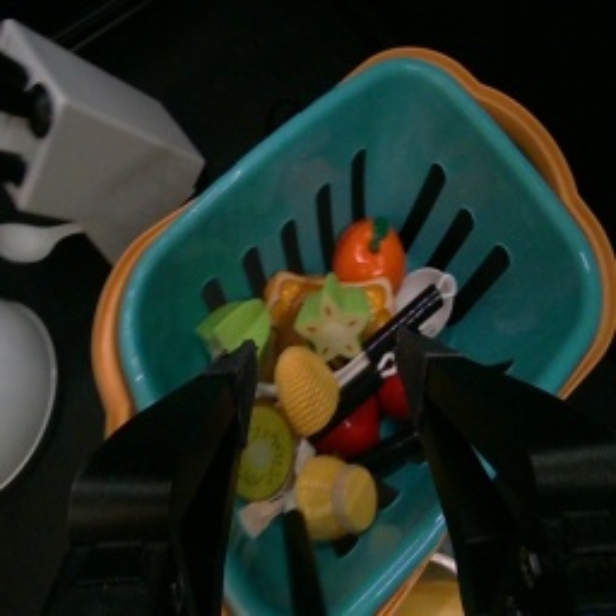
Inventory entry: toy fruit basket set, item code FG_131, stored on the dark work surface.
Query: What distance is the surface at (342,58) from the camera at, in centimetres? Number only.
Result: 45.5
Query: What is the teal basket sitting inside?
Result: The teal basket is sitting inside an orange basket or container.
Query: Guess how far the surface at (200,140) is from the lens. Use centimetres. Number only.
Result: 41.5
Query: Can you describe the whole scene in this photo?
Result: A teal slotted basket, nested in an orange one, holds colourful toy fruit and some utensils with black or white parts. Black gripper fingers reach in from the bottom of the view. On the dark surface to the left are a white block-shaped holder, a white spoon and part of a white dish.
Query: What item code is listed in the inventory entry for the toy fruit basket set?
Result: The listed item code is FG_131.
Query: Which one's nearer, the surface at (104,22) or the orange fruit at (369,256)?
Result: orange fruit at (369,256)
Query: Which one is less deep in the scene, the surface at (44,292) or the surface at (200,70)?
Result: surface at (44,292)
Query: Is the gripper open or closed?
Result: It is open.
